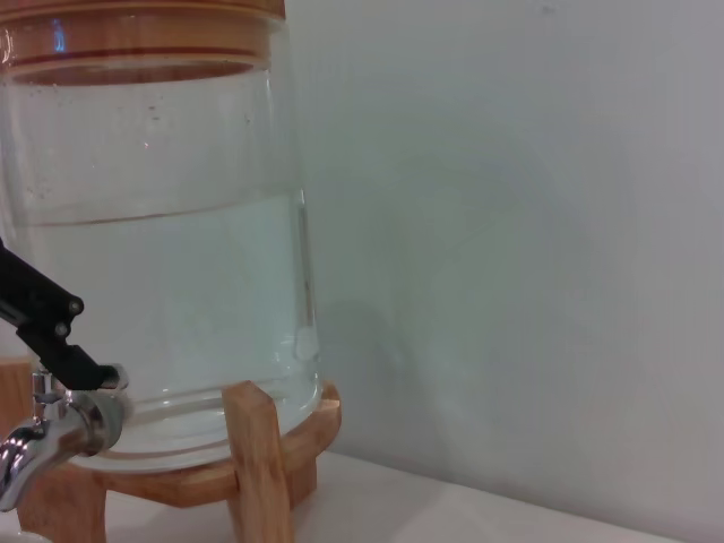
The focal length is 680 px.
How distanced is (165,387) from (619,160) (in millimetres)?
272

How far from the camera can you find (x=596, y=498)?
448 millimetres

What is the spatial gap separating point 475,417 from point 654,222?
7.30 inches

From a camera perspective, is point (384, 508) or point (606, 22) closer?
point (606, 22)

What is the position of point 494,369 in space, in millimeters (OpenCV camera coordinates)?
(85, 64, 467)

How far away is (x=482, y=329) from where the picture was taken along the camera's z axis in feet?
1.522

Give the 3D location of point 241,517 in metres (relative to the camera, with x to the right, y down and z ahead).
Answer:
(-0.060, 0.114, 0.323)

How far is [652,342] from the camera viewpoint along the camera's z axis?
1.320ft

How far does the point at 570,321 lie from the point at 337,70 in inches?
9.08

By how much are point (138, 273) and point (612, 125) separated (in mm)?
264

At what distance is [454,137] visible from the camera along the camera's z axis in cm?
43.9

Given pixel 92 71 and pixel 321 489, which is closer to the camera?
pixel 92 71

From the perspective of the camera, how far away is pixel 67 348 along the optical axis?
0.301m

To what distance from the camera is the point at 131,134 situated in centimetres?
30.7

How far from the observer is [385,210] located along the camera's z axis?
48.4 cm

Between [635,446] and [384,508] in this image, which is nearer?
[635,446]

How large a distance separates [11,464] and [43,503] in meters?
0.128

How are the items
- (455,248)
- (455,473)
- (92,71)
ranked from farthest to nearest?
(455,473), (455,248), (92,71)

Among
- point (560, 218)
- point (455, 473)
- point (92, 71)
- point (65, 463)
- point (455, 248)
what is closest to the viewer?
point (92, 71)

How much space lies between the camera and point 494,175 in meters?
0.430

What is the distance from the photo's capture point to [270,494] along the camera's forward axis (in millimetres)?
304

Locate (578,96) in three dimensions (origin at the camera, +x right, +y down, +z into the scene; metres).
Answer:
(0.118, -0.101, 0.391)

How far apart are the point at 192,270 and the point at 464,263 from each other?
199mm
